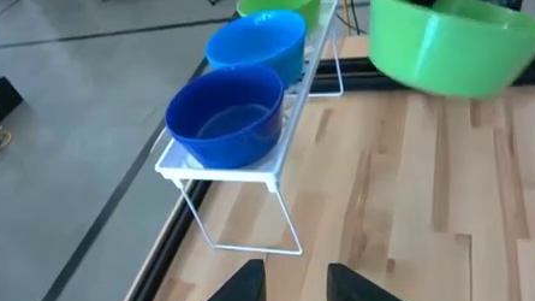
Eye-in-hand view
Report the horizontal and vertical correction that brings the gripper in line with the blue bowl near (x=225, y=110). Answer: 5.5 cm to the left; 1.3 cm up
Report the horizontal and vertical correction that brings the gripper in line with the bright green mini bowl near (x=455, y=49). Answer: 10.5 cm to the right; 6.7 cm up
Right or left: which way to slide the gripper toward the white rack near (x=179, y=166)? Answer: Left
Give the along-axis distance from the fingertip plane to the bright green mini bowl near (x=455, y=49). Answer: About 15.8 cm
How far must you still advance to be level with the white rack near (x=179, y=166)? Answer: About 29.2 cm
